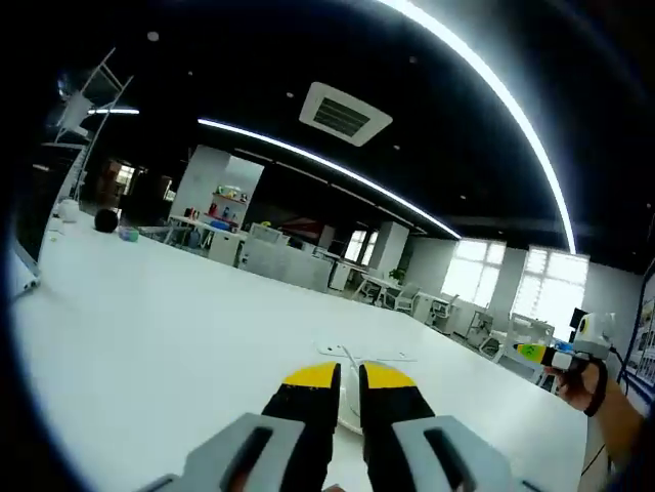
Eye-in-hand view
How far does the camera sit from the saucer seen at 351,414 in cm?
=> The saucer seen at 351,414 sits about 26 centimeters away.
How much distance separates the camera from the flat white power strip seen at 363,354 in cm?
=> Somewhere near 50 centimeters.
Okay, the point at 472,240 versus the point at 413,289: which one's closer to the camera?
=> The closer one is the point at 413,289.
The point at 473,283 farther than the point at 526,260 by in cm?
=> Depth difference is 131 centimeters.
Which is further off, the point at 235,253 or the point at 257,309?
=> The point at 235,253 is further.
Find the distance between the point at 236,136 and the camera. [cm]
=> It's 353 centimeters away.
